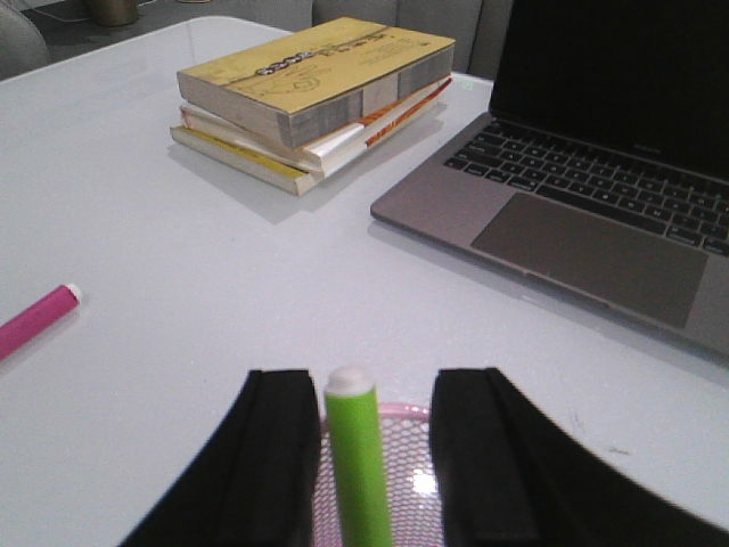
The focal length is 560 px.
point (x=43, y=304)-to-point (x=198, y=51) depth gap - 15 inches
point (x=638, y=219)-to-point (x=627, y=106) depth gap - 3 inches
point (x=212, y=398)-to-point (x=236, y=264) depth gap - 3 inches
